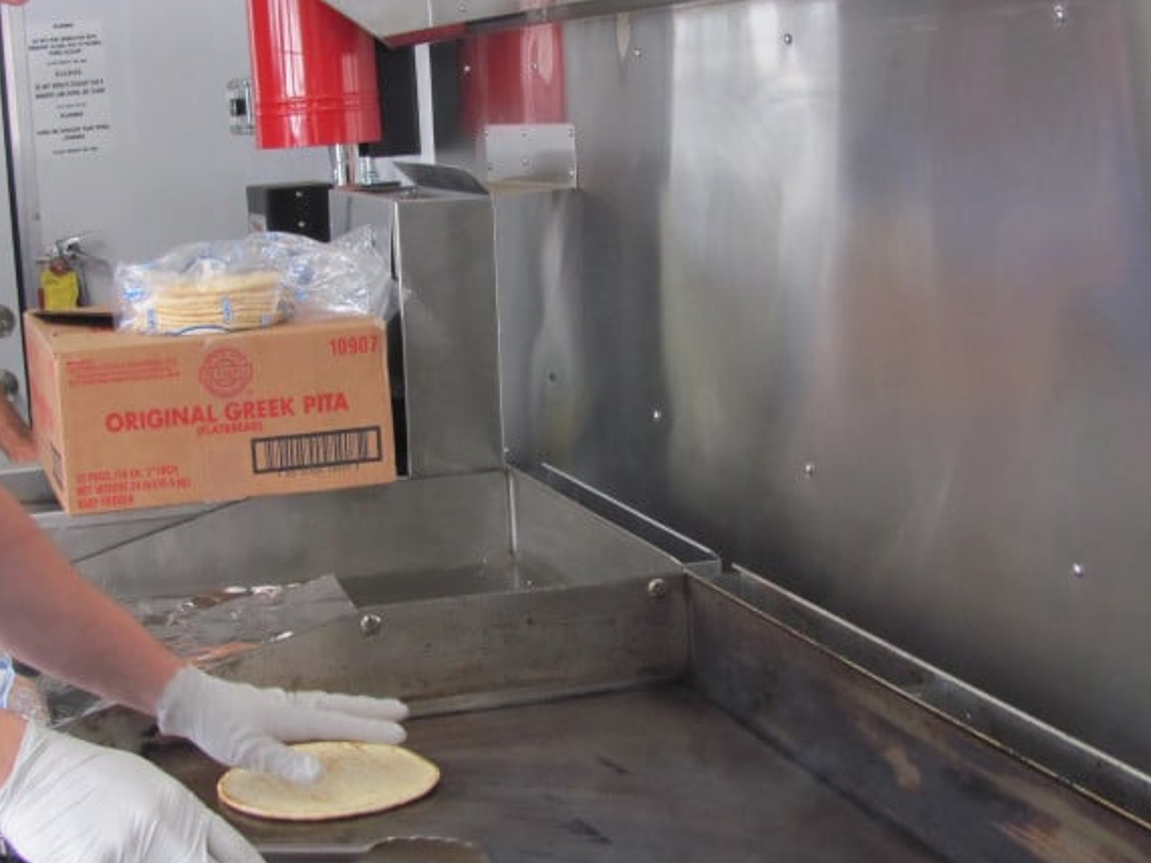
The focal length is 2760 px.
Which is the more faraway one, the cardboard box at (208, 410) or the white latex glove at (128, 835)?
cardboard box
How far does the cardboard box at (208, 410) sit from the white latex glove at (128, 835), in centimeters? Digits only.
114.2
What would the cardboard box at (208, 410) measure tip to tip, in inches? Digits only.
14.6
